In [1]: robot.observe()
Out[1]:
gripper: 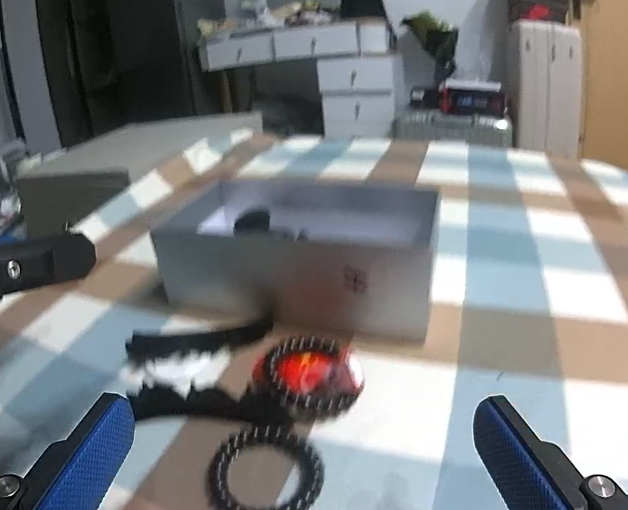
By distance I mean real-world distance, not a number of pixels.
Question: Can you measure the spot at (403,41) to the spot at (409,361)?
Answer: 206.7 cm

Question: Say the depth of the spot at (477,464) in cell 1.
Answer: 15.5 cm

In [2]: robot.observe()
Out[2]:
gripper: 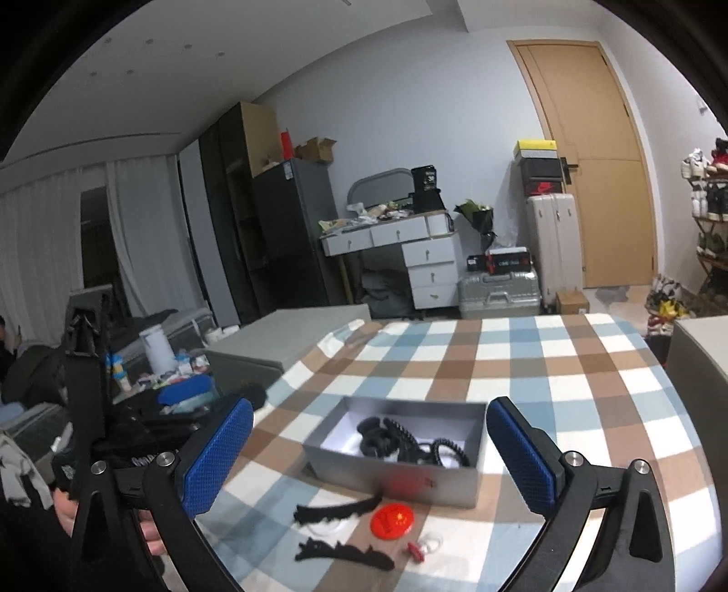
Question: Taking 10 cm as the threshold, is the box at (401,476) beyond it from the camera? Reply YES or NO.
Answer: YES

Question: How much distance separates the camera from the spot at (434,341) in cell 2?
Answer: 59.7 cm

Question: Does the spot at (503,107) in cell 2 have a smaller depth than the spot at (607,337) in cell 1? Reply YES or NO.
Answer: NO

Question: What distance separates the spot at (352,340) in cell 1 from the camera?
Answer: 24.1 cm

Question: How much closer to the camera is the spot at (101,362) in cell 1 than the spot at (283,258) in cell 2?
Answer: 200.3 cm

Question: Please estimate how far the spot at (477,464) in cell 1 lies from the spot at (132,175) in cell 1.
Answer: 52.6 cm

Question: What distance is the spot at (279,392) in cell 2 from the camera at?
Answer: 50.5 cm

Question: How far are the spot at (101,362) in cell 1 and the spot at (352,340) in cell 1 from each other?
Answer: 16.4 cm

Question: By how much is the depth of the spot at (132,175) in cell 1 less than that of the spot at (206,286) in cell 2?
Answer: 238.8 cm

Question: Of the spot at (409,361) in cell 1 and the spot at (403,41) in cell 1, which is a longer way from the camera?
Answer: The spot at (403,41) in cell 1

